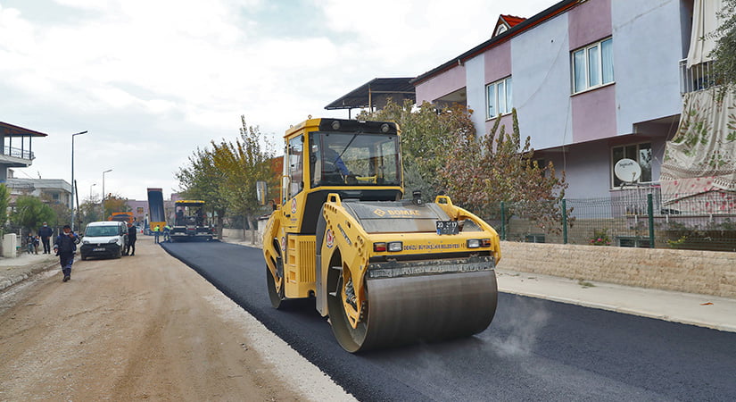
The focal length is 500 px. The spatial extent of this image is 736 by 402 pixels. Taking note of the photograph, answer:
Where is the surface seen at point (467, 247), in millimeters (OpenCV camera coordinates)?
(1127, 518, 5617)

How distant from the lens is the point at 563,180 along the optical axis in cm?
1454

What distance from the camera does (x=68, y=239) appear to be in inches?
543

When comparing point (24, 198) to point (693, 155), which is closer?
point (693, 155)

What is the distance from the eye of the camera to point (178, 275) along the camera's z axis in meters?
14.3

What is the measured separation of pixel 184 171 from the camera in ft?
136

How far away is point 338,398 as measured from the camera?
177 inches

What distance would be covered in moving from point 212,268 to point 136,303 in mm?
5670

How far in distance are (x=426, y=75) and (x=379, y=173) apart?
15769 millimetres

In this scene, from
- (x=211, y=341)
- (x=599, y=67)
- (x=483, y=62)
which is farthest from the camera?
(x=483, y=62)

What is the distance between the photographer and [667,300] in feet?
27.5

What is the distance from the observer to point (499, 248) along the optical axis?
19.0ft

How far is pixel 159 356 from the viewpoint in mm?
6000

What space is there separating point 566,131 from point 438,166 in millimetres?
3967

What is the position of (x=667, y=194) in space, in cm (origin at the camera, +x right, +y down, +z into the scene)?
(657, -15, 1091)

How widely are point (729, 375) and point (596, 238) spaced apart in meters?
6.96

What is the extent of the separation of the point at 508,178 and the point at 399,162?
761cm

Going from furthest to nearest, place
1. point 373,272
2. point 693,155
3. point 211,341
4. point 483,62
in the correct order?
point 483,62
point 693,155
point 211,341
point 373,272

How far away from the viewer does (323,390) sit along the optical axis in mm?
4719

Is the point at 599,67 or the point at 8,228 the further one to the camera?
the point at 8,228

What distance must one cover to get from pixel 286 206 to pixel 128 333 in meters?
2.92

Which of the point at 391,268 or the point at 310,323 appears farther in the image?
the point at 310,323

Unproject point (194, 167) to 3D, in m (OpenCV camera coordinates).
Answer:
(-13.30, -2.57, 38.28)
